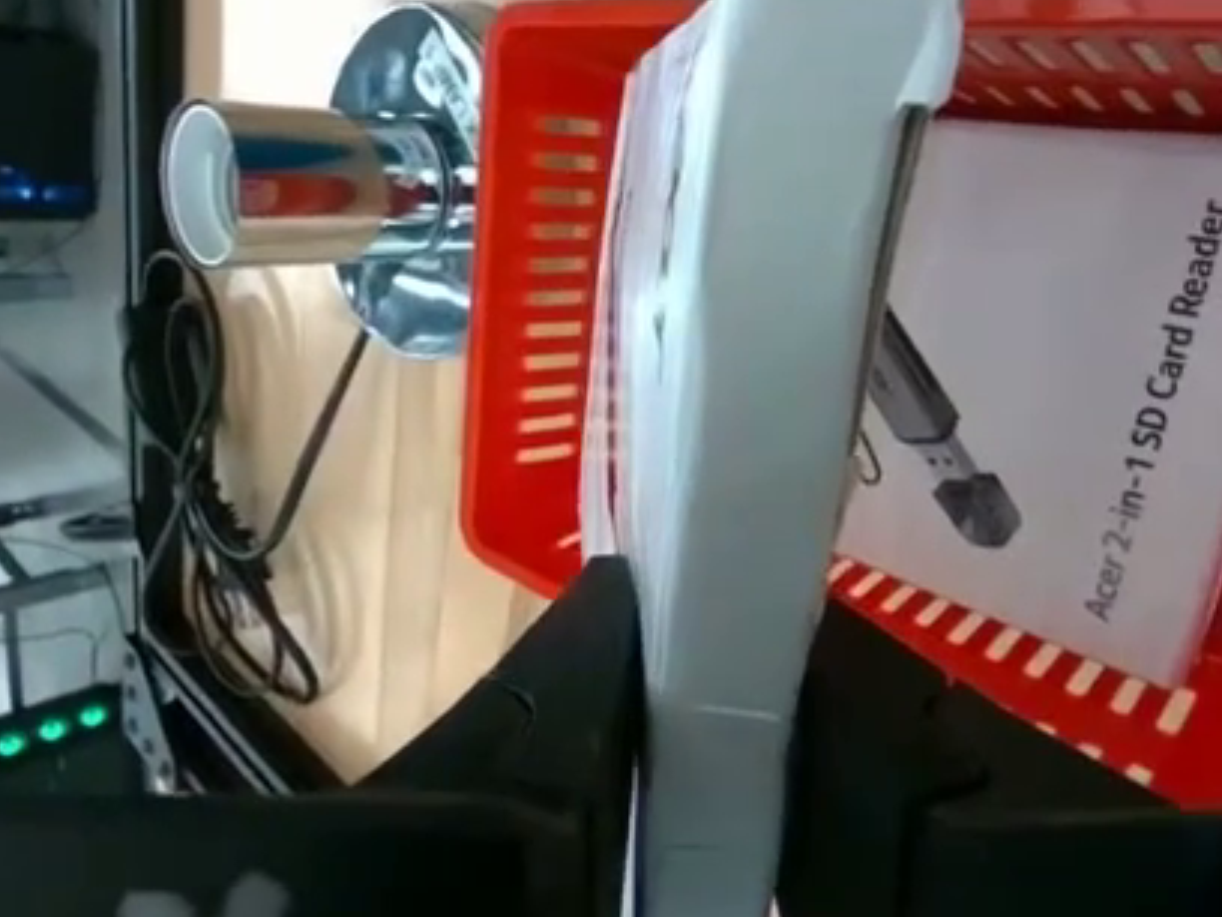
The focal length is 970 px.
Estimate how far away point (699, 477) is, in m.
0.070
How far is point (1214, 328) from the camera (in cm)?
14.3
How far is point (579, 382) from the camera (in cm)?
21.6
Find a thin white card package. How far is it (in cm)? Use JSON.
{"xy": [1118, 253], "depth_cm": 15.1}
